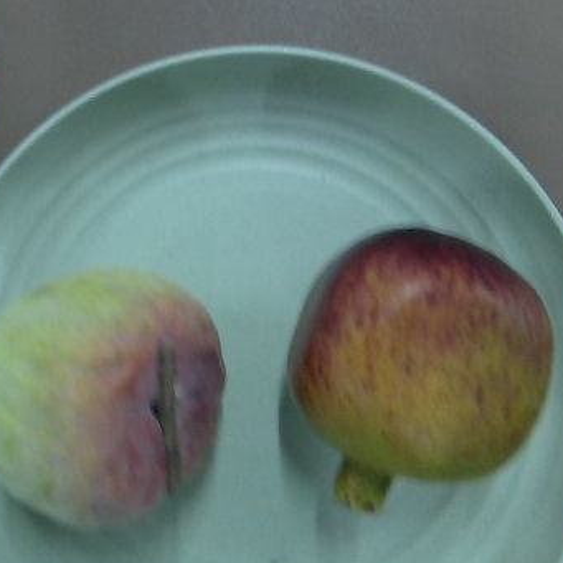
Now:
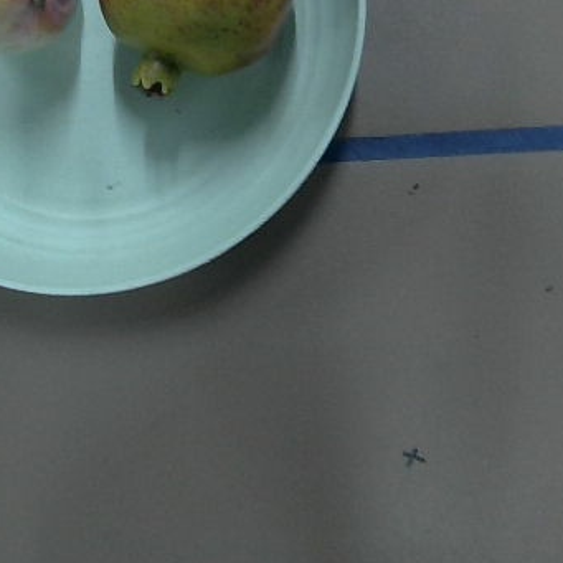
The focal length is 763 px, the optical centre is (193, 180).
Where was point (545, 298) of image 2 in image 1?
out of view
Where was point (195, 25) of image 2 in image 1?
[437, 469]
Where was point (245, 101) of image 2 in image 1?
hidden
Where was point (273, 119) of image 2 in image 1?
[477, 499]
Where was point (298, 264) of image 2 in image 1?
out of view
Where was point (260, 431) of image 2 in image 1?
out of view
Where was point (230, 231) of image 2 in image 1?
out of view
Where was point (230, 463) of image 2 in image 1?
out of view
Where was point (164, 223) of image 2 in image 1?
out of view
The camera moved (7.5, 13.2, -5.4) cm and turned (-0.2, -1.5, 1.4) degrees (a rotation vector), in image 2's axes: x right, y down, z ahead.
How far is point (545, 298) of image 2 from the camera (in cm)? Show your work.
Same point in image 1: out of view, so can't triangulate
Estimated depth ≈ 30.5 cm
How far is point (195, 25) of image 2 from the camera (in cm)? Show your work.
Same point in image 1: (437, 469)
Lens distortion: small
With the camera's turn undone = (437, 469) rotated by (0.2, 1.5, -1.4) degrees = (466, 462)
Disparity in y = 462 - 25 = 437 px
Pixels from centre = 462 - 180 = 282 px
Depth = (focal length · move down - pixels from centre · move ahead) / disparity = (763 · 13.2 - 282 · (-5.4)) / 437 = (10071.6 - (-1522.8)) / 437 = 11594.4 / 437 = 26.5 cm
